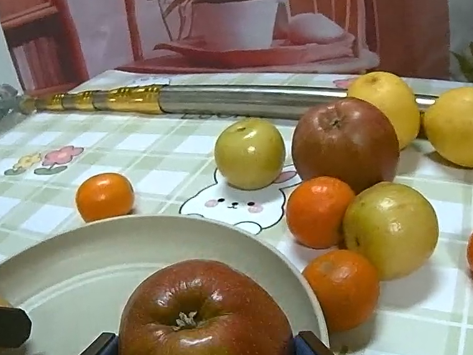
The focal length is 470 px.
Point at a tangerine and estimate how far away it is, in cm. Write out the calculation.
Pixel: (344, 282)
Edges: (329, 251), (363, 323)
Size in pixels = sqrt((363 - 329)**2 + (323 - 251)**2) = 80 px
Real size ~ 3.5 cm
Distance from the camera = focal length * real size / size in pixels = 470 * 3.5 / 80 = 20.6 cm
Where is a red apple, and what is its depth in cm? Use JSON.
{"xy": [205, 349], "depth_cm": 12.0}
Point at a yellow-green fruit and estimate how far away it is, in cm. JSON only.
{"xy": [389, 223], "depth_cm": 20.4}
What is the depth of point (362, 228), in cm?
21.2
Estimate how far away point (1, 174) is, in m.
0.431
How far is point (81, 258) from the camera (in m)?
0.264
